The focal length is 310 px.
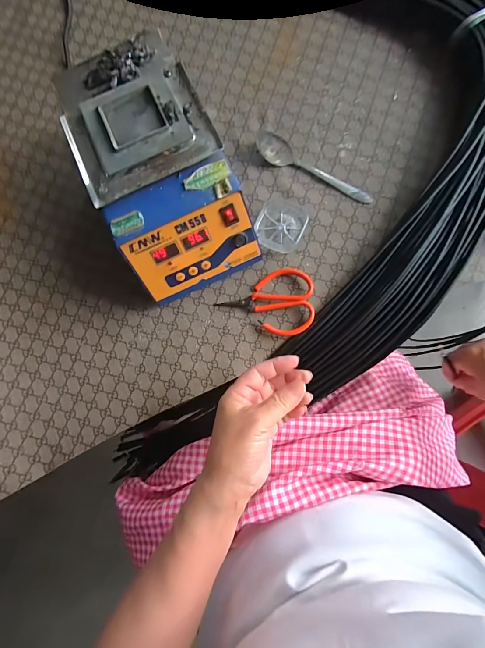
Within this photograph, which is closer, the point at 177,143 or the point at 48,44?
the point at 177,143

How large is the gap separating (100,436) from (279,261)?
29.4 cm

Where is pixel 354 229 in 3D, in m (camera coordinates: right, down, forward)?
(0.135, -0.113, 0.375)

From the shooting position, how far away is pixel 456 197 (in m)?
0.336

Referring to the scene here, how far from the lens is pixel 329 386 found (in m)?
0.370

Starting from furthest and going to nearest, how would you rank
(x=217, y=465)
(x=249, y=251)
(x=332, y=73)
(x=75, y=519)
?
(x=75, y=519)
(x=332, y=73)
(x=249, y=251)
(x=217, y=465)

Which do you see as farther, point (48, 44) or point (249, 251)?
point (48, 44)

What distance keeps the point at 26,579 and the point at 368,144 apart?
1.242 m

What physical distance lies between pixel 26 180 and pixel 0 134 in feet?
0.273

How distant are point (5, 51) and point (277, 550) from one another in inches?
27.99

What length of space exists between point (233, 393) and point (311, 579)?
16.1 centimetres

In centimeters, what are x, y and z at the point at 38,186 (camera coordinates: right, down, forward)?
(-26.8, -18.1, 41.2)

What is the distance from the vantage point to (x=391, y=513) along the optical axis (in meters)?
0.300

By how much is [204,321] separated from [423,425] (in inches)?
10.93

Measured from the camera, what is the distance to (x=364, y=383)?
1.285 feet

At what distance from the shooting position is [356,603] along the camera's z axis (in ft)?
0.717

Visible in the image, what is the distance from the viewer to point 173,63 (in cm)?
32.2

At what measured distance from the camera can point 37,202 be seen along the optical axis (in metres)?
0.408

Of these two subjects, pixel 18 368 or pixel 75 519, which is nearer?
pixel 18 368

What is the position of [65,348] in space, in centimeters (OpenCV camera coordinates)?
(-21.6, 3.0, 38.0)

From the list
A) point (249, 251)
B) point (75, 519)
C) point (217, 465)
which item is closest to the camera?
point (217, 465)

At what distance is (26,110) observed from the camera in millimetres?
429

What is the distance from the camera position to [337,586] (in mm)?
245
